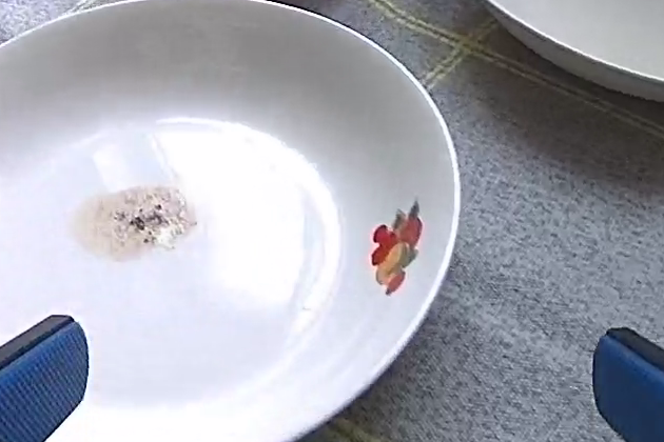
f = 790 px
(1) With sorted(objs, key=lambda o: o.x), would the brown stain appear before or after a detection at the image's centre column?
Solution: before
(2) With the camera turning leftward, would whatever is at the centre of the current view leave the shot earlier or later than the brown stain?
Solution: earlier
